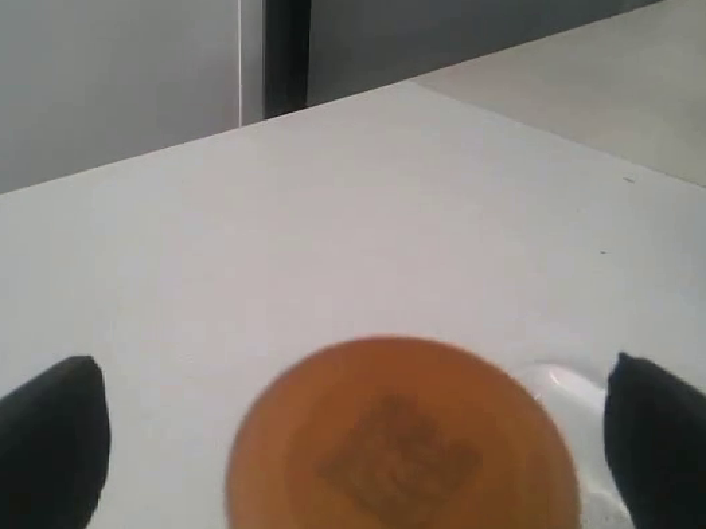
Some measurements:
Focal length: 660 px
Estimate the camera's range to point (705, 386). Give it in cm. About 44.5 centimetres.
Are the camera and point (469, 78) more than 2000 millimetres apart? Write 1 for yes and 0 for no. 0
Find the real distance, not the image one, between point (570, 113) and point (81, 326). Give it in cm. I get 65.2 centimetres.
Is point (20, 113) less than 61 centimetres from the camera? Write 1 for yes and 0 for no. 0
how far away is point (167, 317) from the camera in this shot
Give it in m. Around 0.487 metres.
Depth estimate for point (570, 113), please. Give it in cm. That's 85.1 centimetres.
